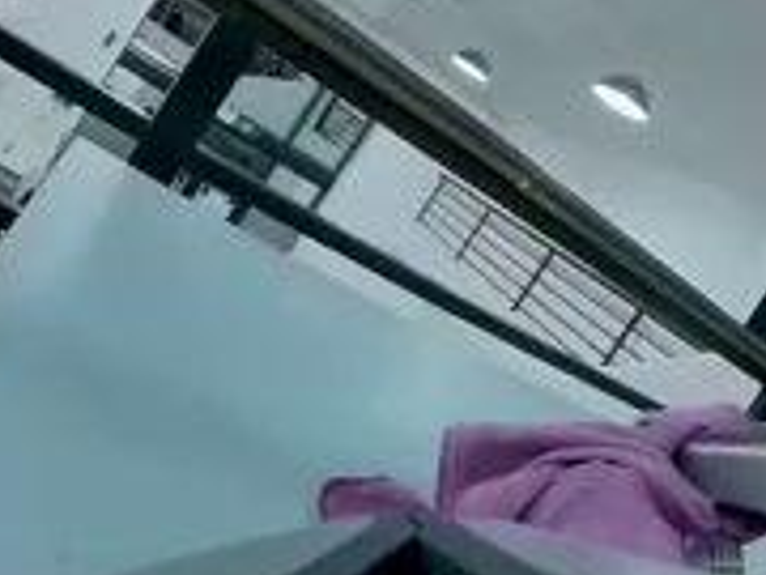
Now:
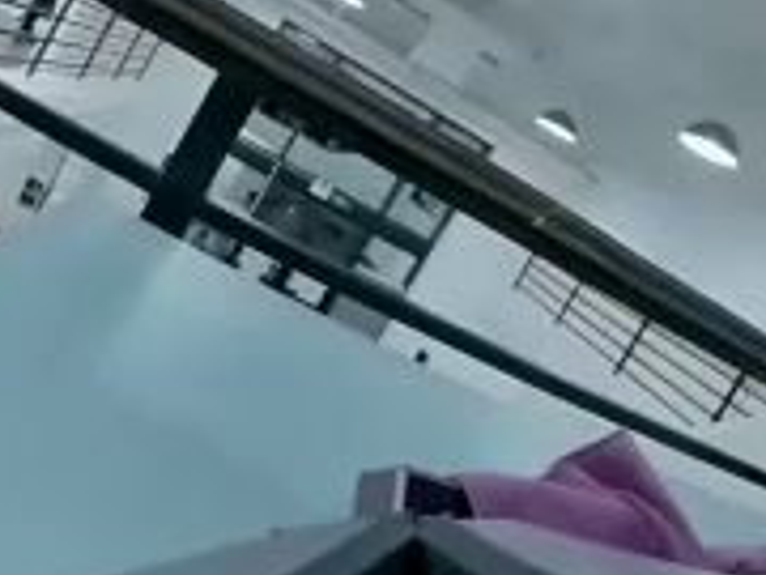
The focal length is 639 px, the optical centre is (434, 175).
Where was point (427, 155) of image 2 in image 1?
[412, 106]
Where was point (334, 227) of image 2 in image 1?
[239, 152]
